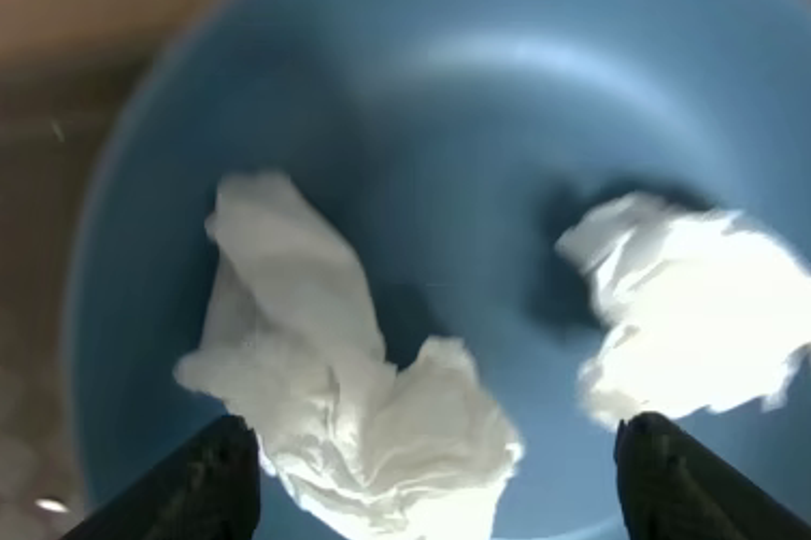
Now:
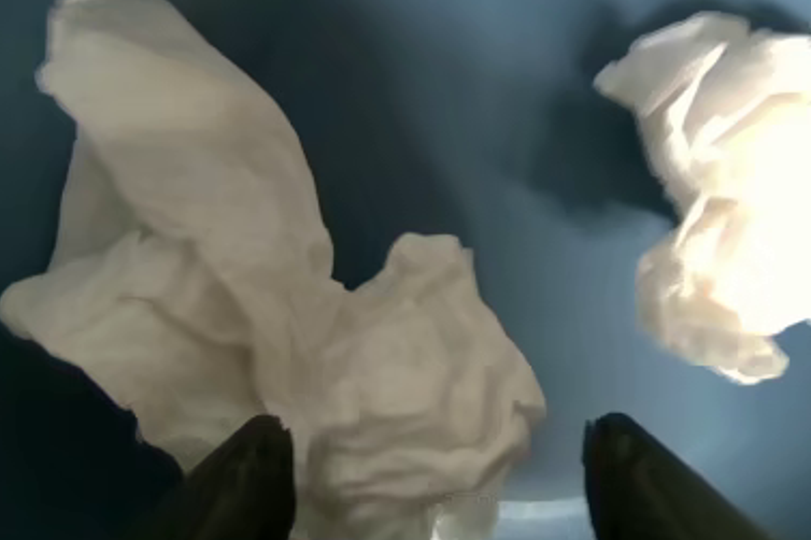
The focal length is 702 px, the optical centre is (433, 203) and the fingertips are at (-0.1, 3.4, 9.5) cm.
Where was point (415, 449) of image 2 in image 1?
[443, 476]
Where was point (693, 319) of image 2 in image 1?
[611, 406]
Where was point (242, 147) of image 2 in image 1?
[331, 278]
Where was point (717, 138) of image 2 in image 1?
[631, 286]
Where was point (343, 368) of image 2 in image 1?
[396, 422]
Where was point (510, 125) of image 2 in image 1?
[499, 268]
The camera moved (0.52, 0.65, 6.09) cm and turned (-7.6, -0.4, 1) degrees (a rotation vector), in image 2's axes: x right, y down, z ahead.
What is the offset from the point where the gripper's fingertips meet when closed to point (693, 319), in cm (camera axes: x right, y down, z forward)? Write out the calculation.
Same point in image 1: (611, 406)
Lens distortion: small
Corrected for the turn = (611, 406) rotated by (7.6, 0.4, -1) degrees = (614, 305)
Shift in x = 614 - 693 = -79 px
Pixels from centre = 614 - 433 = 181 px
Depth = (focal length · move right - pixels from centre · move ahead) / shift = (702 · 0.52 - 181 · 6.09) / (-79) = (365.04 - 1102.29) / (-79) = -737.25 / (-79) = 9.3 cm
Right of the camera = (x - centre x) · depth / focal length = (693 - 433) · 9.3 / 702 = 3.4 cm
Down from the camera = (y - centre y) · depth / focal length = (319 - 203) · 9.3 / 702 = 1.5 cm
Offset = (right, down, depth) - fingertips = (3.4, 1.5, 9.3) - (-0.1, 3.4, 9.5) = (3.5, -1.9, -0.2) cm
Would the fingertips close on that exact spot? maybe
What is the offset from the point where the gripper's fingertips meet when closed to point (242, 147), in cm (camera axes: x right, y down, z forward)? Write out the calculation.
Same point in image 1: (331, 278)
Lens distortion: small
Corrected for the turn = (331, 278) rotated by (7.6, 0.4, -1) degrees = (337, 186)
Shift in x = 337 - 242 = 95 px
Pixels from centre = 337 - 433 = -96 px
Depth = (focal length · move right - pixels from centre · move ahead) / shift = (702 · 0.52 - (-96) · 6.09) / 95 = (365.04 - (-584.64)) / 95 = 949.68 / 95 = 10.0 cm
Right of the camera = (x - centre x) · depth / focal length = (242 - 433) · 10.0 / 702 = -2.7 cm
Down from the camera = (y - centre y) · depth / focal length = (147 - 203) · 10.0 / 702 = -0.8 cm
Offset = (right, down, depth) - fingertips = (-2.7, -0.8, 10.0) - (-0.1, 3.4, 9.5) = (-2.6, -4.2, 0.5) cm
Would the fingertips close on that exact spot? no
